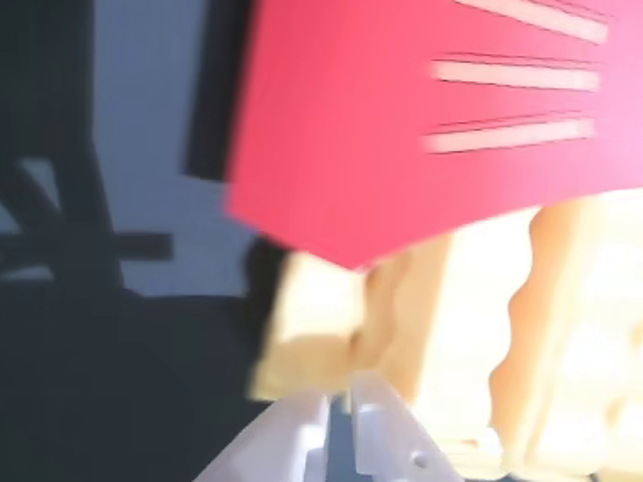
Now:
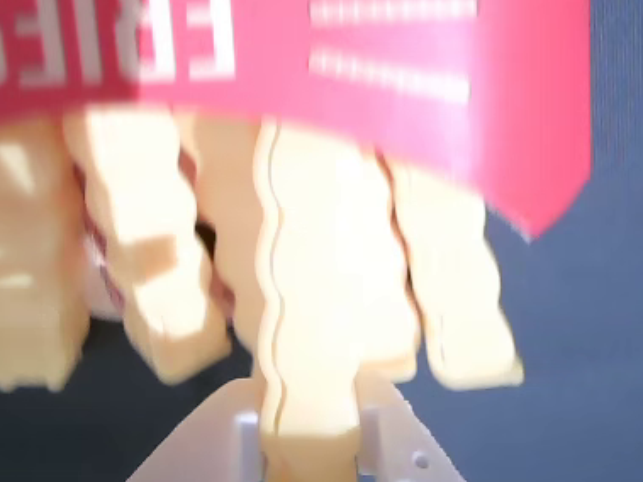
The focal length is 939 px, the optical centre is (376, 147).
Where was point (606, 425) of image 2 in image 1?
out of view
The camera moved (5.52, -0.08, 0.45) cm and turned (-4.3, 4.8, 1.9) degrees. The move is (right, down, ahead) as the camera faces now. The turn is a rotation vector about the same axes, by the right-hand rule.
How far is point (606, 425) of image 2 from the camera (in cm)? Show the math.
Same point in image 1: out of view, so can't triangulate
Depth ≈ 15.9 cm
